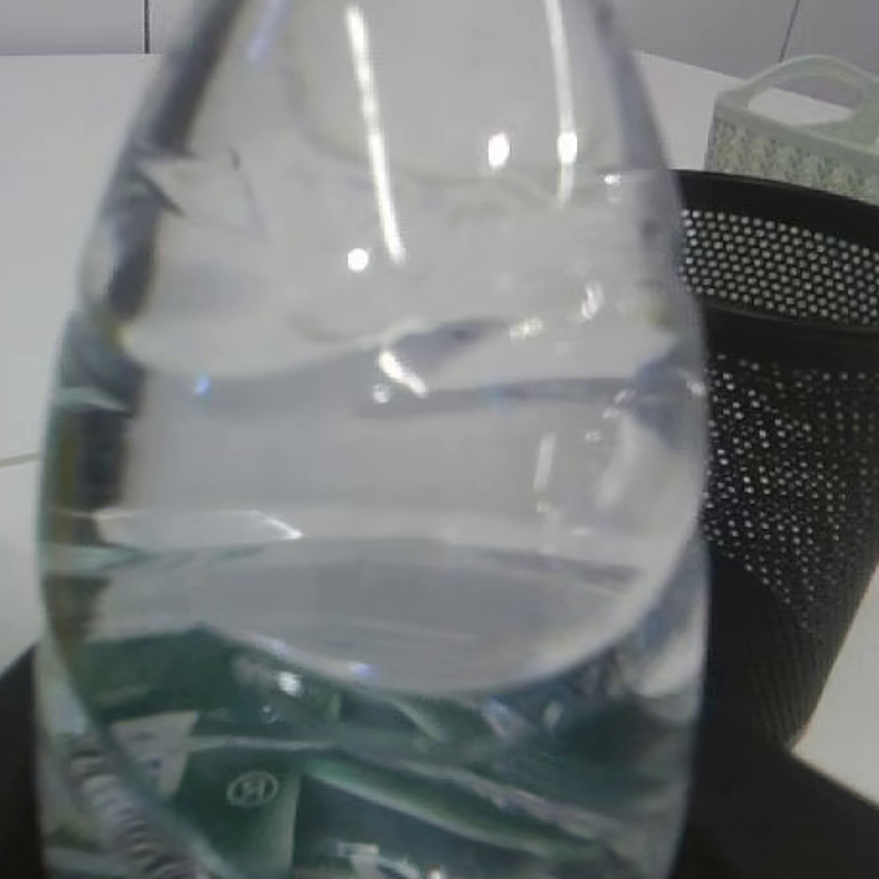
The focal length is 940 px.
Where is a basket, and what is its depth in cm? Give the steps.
Position in the image: (810, 281)
Edge pixels: (806, 188), (817, 702)
Size in pixels = √((817 - 806)² + (702 - 188)²) = 514 px
Physical size ≈ 11.3 cm
Depth = focal length · physical size / size in pixels = 940 · 11.3 / 514 = 20.7 cm
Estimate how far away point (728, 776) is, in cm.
7.3
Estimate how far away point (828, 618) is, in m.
0.188
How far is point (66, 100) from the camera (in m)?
0.646
